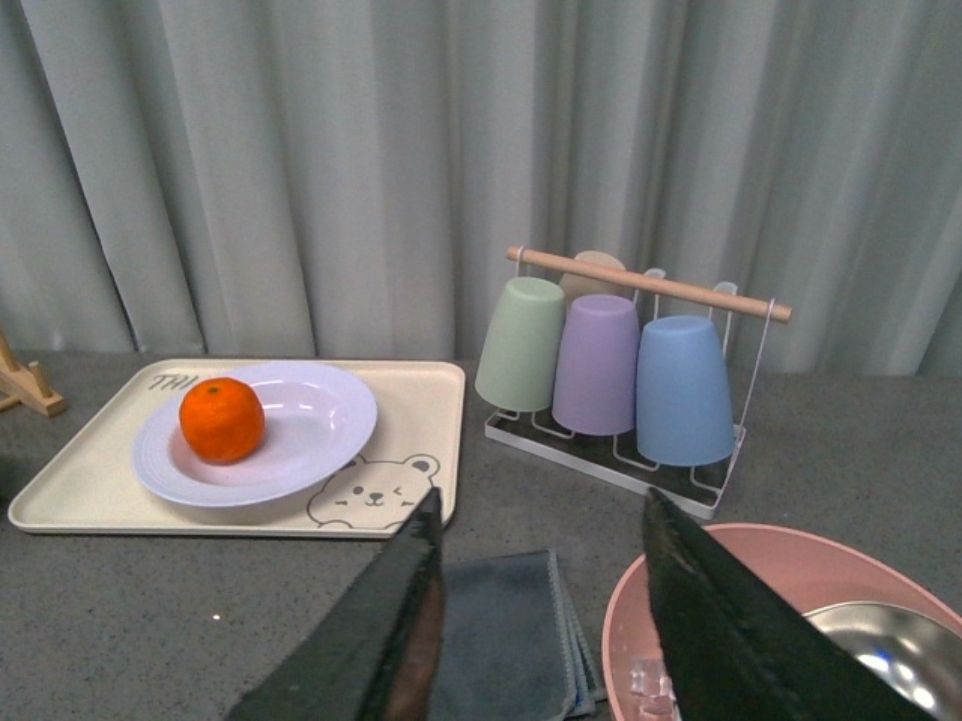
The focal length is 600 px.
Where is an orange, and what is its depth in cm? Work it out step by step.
Location: (221, 413)
Edge pixels: (203, 381), (241, 458)
Apparent size = sqrt((241 - 203)**2 + (458 - 381)**2) = 86 px
Physical size ~ 7.9 cm
Depth = focal length * physical size / apparent size = 600 * 7.9 / 86 = 55.1 cm
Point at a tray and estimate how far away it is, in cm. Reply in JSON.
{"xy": [87, 491], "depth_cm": 53.8}
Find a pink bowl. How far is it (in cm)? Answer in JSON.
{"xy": [816, 571], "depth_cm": 36.2}
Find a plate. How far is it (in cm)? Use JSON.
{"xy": [319, 406], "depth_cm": 64.2}
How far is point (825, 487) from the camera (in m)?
0.546
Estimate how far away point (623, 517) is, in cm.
51.3
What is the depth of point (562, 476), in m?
0.559
